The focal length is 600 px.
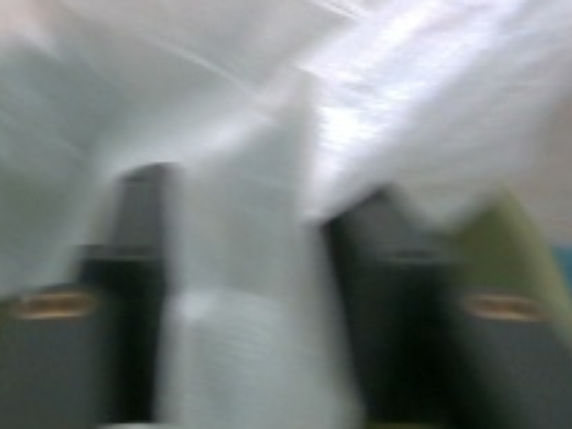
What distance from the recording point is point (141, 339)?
0.258ft

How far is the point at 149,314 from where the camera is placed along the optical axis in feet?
0.257

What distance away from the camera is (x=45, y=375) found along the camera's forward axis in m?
0.060

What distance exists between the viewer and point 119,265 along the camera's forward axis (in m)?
0.077

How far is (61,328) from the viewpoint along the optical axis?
0.067 m

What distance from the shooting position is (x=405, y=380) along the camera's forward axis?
8.3 centimetres
